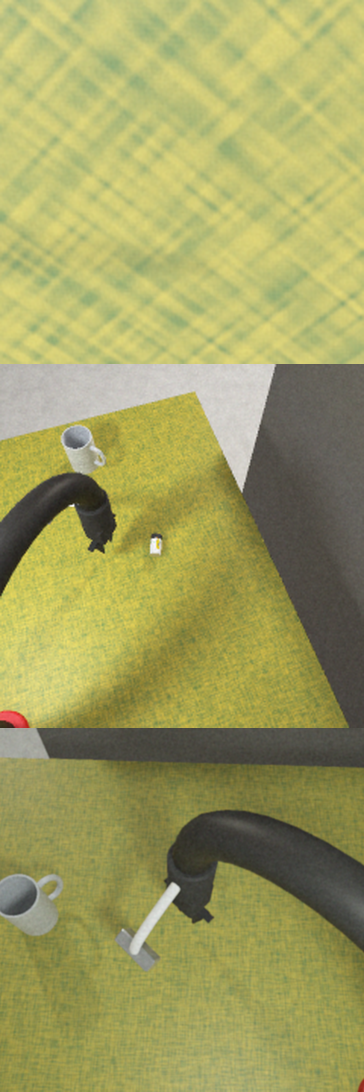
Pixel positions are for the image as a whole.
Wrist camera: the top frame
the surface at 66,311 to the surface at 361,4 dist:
9.3 centimetres
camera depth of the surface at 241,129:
13.9 centimetres
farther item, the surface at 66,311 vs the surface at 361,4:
The surface at 66,311
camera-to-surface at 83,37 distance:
13.7 centimetres
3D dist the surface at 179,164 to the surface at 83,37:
2.8 centimetres
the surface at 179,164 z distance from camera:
14.6 centimetres
